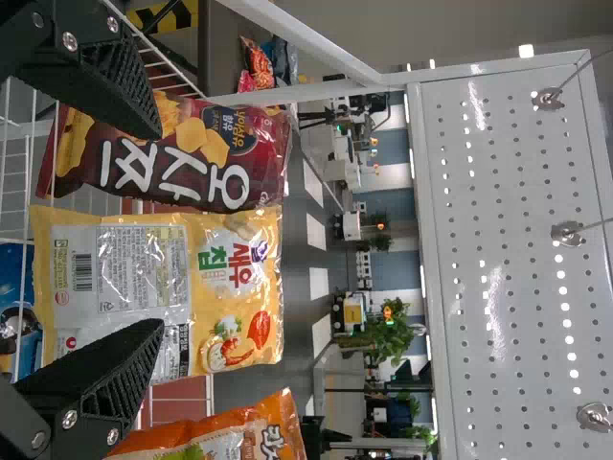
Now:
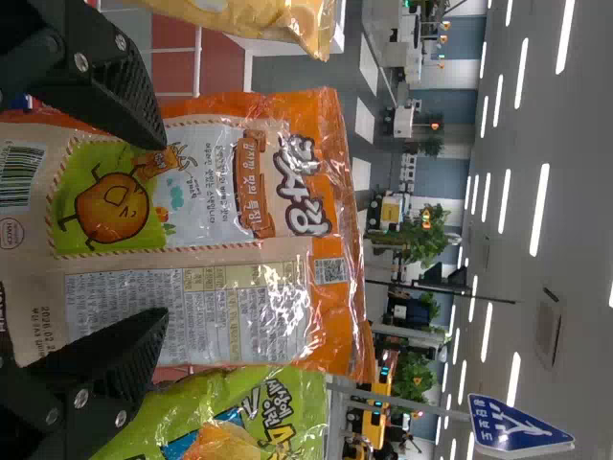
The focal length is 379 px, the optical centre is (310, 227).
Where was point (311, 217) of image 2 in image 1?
out of view
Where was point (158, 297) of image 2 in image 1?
out of view
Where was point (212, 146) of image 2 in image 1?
[228, 449]
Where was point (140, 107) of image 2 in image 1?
on the gripper
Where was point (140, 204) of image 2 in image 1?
out of view
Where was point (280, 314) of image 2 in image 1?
out of view
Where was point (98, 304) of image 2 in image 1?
out of view
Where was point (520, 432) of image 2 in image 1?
out of view
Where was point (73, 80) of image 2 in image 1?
on the gripper
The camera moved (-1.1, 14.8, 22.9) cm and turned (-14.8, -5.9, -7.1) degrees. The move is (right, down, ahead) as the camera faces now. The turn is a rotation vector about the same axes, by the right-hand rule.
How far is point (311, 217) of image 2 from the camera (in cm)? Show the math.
Same point in image 1: out of view, so can't triangulate
Depth by eye ≈ 20.0 cm
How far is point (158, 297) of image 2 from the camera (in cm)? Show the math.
Same point in image 1: out of view, so can't triangulate
Depth by eye ≈ 17.9 cm
